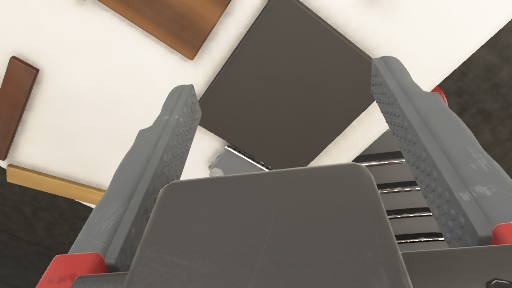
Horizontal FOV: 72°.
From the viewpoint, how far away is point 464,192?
0.084 meters

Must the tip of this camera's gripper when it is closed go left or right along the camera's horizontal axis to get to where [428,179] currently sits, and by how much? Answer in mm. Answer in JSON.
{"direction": "right", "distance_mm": 37}

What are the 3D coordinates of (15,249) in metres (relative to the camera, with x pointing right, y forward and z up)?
(-1.230, 1.819, -0.540)

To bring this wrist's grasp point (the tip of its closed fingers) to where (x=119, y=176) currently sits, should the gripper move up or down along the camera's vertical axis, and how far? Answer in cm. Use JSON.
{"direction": "down", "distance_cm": 3.7}

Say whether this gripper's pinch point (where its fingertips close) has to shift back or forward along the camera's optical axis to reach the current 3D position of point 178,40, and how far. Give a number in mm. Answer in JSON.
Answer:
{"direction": "forward", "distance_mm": 201}

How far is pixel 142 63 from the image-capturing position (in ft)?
1.300

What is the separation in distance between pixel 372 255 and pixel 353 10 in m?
0.361

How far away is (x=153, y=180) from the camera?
11.1cm

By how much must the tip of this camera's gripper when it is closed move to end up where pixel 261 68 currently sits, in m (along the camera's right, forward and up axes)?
(-0.006, 0.214, 0.054)

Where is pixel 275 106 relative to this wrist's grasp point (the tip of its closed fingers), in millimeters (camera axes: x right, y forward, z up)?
(10, 240, 16)

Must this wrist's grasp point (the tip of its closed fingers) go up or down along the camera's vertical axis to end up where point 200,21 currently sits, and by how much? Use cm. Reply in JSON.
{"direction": "up", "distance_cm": 9.6}

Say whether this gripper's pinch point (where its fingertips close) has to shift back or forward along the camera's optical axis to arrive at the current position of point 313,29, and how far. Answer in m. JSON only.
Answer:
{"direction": "forward", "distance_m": 0.188}

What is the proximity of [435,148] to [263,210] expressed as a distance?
7.3cm

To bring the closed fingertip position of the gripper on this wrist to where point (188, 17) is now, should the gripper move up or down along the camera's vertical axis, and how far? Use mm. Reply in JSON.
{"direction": "up", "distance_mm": 99}

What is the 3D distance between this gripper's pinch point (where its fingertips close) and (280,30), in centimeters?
20.9

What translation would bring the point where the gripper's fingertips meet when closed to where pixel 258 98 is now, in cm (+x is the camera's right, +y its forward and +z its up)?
(-0.9, 23.5, 2.5)

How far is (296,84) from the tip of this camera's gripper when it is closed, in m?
0.229

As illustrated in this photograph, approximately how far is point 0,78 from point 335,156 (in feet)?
1.356

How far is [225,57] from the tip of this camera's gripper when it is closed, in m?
0.237

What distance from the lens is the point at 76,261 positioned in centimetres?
8.3
